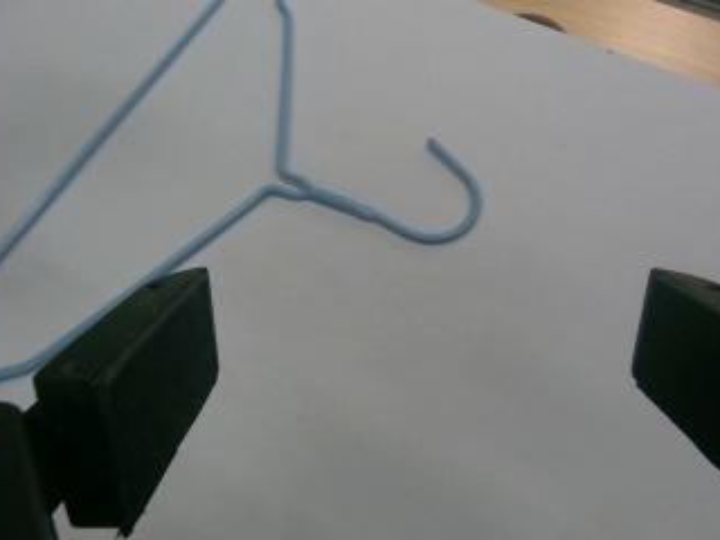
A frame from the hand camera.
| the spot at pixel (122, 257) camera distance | 23.0 centimeters |
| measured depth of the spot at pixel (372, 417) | 19.3 centimeters |
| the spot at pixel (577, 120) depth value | 26.4 centimeters |
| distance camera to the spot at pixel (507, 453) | 18.5 centimeters |
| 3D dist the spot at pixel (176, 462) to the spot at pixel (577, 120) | 25.6 centimeters |
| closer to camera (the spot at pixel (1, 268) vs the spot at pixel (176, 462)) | the spot at pixel (176, 462) |
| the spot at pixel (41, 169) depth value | 25.5 centimeters |
